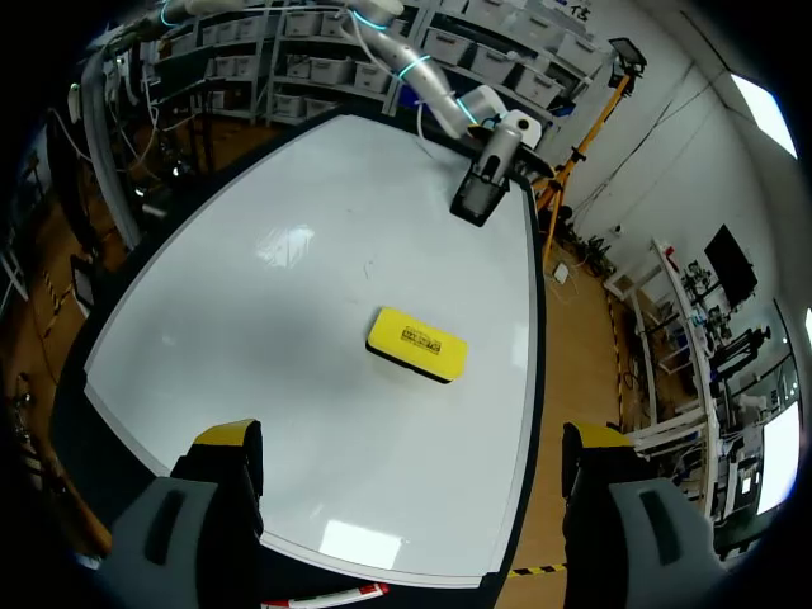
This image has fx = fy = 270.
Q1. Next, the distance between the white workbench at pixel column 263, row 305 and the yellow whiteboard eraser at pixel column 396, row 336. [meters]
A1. 0.162

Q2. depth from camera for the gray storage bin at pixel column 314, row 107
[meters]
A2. 1.648

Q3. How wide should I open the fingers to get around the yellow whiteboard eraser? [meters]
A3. 0.052

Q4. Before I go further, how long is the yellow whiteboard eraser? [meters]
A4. 0.110

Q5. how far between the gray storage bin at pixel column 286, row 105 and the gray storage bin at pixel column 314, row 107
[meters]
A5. 0.361

